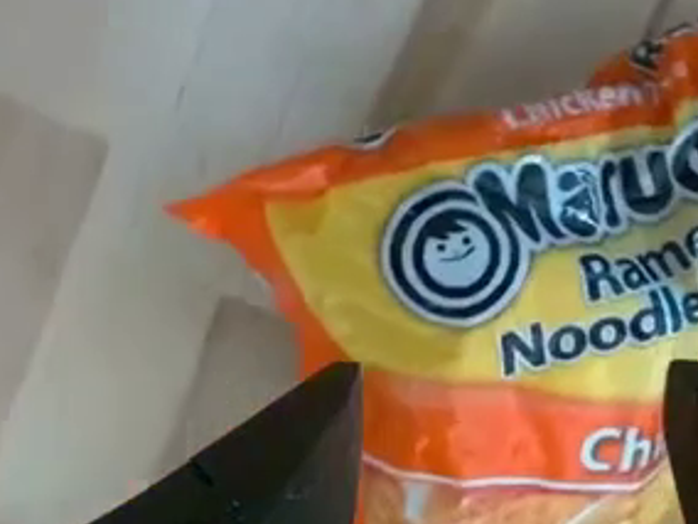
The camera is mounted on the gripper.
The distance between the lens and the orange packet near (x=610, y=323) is 12.8 centimetres.
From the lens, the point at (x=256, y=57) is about 16.0 centimetres away.
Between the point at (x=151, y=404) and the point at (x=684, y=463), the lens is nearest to the point at (x=684, y=463).
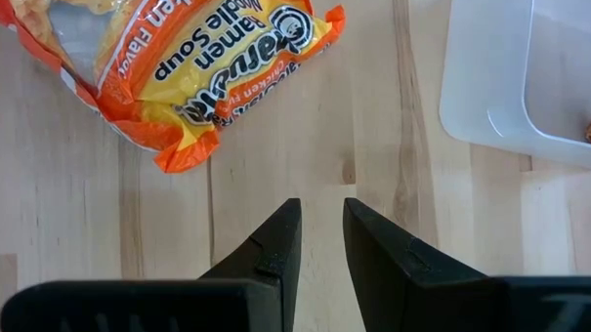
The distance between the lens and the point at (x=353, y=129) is 19.5 centimetres.
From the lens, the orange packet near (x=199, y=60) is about 12.8 centimetres away.
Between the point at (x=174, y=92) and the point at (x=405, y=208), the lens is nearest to the point at (x=174, y=92).
